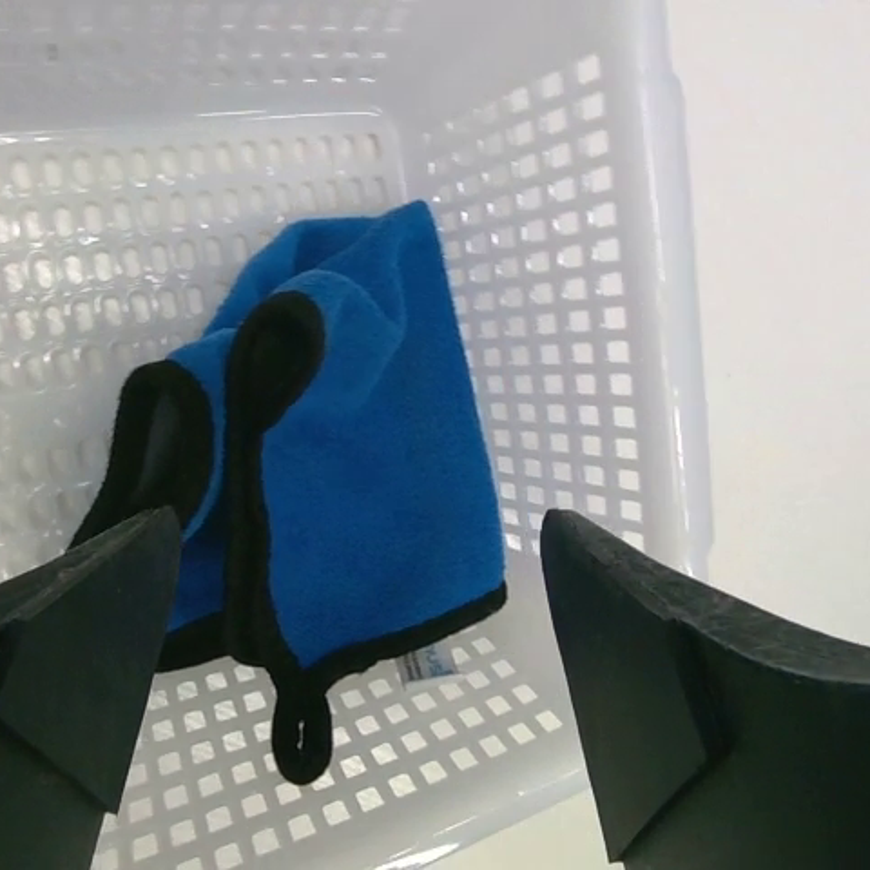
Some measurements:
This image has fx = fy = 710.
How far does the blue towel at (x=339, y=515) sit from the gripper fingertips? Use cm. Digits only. 9.4
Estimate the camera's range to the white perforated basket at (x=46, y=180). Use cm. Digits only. 23.3
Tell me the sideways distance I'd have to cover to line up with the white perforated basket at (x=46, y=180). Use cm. left: 10.7
